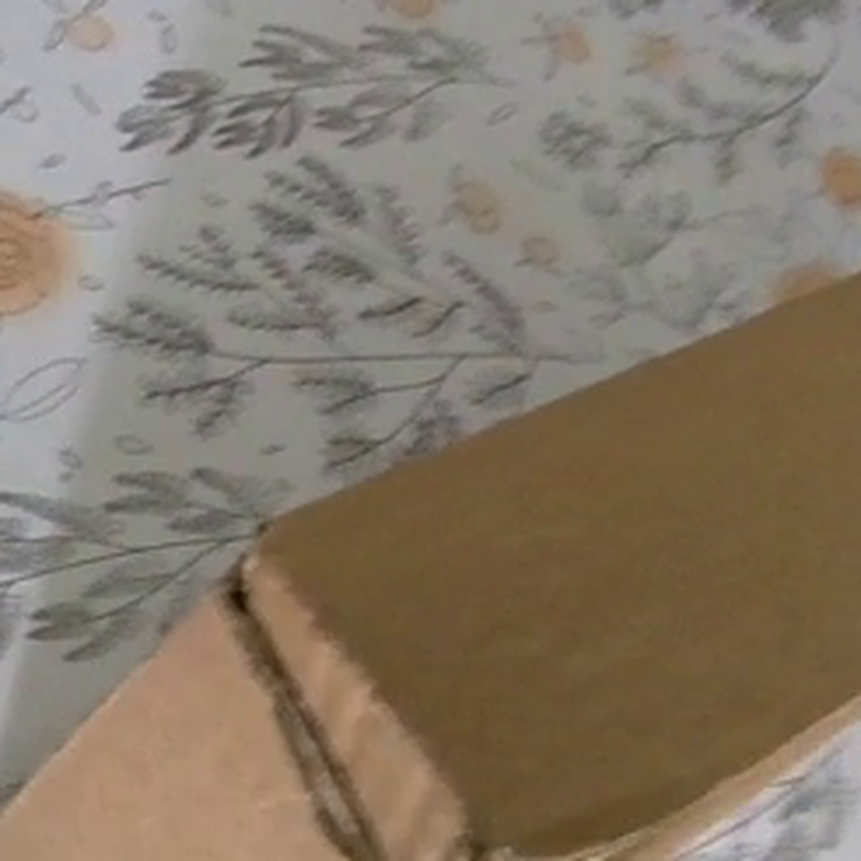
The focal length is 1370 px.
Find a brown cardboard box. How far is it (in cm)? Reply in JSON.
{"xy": [505, 670], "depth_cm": 11.8}
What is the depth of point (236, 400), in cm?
28.6
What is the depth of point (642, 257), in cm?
34.9
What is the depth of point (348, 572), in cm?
11.8
